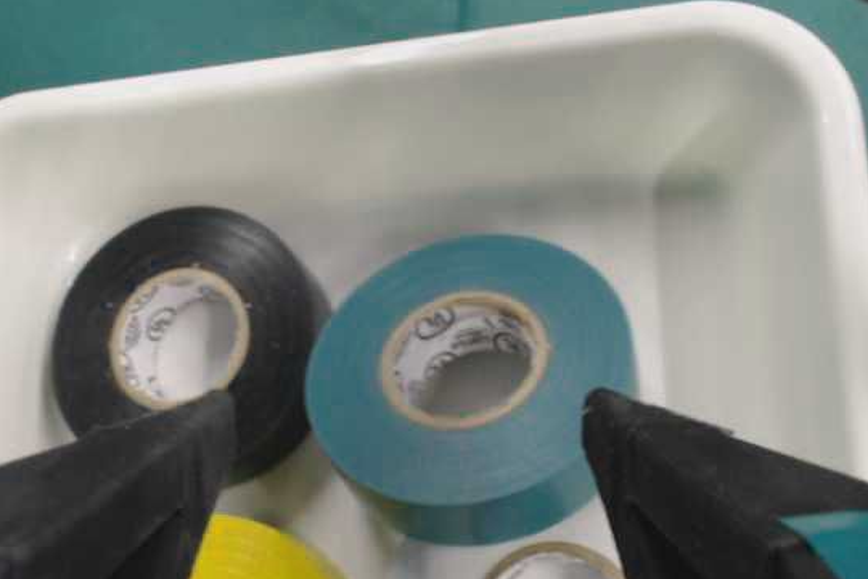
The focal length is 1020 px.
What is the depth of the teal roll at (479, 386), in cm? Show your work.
Real size ≈ 6.8 cm
Edges: (370, 496), (595, 271)
Size in pixels = sqrt((595 - 370)^2 + (496 - 271)^2) = 318 px
Distance from the camera = focal length * real size / size in pixels = 1020 * 6.8 / 318 = 21.8 cm
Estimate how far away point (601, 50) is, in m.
0.220
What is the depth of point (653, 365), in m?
0.243
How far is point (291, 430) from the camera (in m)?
0.244
